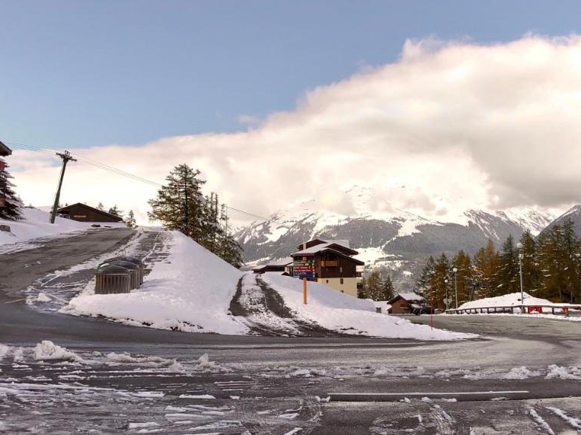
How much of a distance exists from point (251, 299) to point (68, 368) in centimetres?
1858

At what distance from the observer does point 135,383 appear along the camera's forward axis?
29.6ft

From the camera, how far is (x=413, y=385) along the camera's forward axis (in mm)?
9323

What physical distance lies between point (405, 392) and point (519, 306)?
49513 millimetres

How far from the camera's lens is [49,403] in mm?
7460

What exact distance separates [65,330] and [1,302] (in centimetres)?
665

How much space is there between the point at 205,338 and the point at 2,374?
24.9 ft

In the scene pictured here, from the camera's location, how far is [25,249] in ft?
131

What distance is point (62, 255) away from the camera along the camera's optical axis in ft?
120

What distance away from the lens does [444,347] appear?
54.7 feet

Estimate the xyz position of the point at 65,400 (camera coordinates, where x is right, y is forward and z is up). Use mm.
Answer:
(-3082, 7647, -2521)

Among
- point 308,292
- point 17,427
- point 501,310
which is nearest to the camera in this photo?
point 17,427

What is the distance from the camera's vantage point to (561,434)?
628cm

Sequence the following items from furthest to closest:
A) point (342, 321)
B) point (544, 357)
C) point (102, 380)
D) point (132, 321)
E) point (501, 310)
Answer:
point (501, 310) → point (342, 321) → point (132, 321) → point (544, 357) → point (102, 380)

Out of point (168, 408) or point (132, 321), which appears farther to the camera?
point (132, 321)

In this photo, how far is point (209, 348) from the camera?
1401 centimetres

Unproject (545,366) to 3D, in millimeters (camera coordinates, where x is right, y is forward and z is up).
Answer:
(5594, 11833, -3265)

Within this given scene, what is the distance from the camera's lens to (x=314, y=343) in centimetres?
1662

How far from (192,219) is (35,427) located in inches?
2785

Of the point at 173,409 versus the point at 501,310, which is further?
the point at 501,310

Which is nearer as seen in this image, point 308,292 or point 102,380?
point 102,380

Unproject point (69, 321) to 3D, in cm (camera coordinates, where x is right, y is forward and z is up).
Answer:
(-708, 1785, -335)

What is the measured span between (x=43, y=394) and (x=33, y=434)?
205 centimetres
